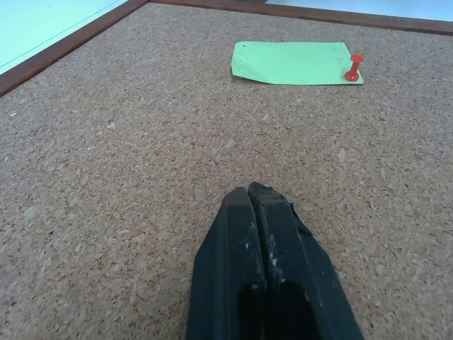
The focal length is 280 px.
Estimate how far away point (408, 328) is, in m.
0.078
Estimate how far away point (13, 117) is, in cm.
14.8
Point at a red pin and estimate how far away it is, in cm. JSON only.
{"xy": [353, 67], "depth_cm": 15.3}
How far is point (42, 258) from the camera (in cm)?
9.5
